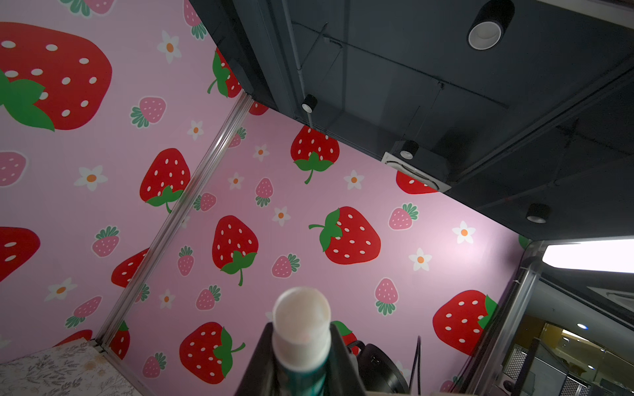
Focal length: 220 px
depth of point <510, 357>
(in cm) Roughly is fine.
about 55 centimetres
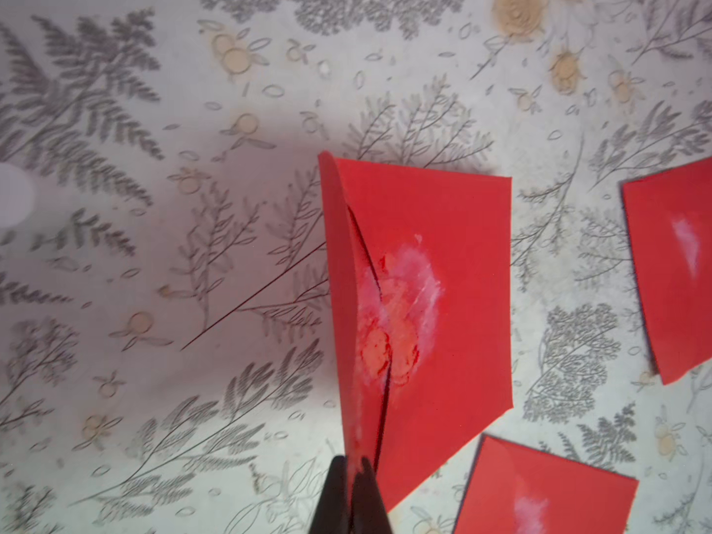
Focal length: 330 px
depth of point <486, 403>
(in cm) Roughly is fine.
about 16 centimetres
